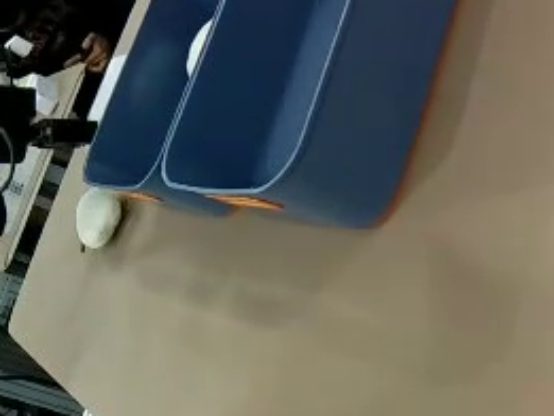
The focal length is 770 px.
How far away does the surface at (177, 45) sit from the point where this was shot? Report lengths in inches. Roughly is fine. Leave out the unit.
33
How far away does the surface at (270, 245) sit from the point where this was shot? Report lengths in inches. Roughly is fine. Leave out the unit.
25
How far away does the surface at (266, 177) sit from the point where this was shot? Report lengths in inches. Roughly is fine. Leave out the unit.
26
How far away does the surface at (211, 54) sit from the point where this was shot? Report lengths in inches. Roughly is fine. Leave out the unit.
26
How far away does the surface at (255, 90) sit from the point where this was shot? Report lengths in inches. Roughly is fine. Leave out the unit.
27
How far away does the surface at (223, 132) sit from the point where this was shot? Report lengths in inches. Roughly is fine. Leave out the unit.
26
